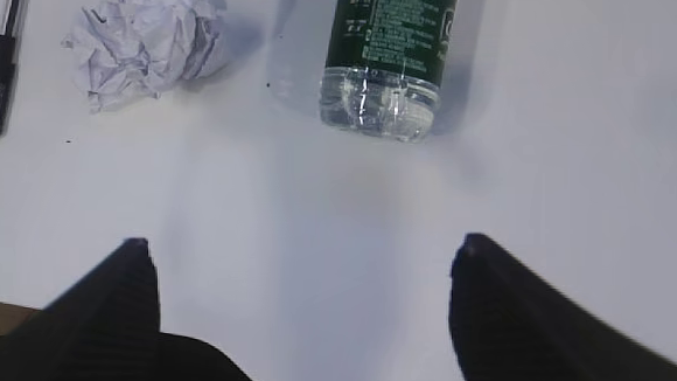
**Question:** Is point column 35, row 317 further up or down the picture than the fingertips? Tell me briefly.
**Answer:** Point column 35, row 317 is further down in the picture.

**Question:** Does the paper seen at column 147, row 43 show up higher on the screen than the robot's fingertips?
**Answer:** Yes.

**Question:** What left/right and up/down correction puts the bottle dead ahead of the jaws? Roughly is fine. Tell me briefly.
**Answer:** It needs 5 cm right and 1 cm up.

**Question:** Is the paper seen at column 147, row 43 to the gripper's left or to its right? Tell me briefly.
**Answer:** That's left.

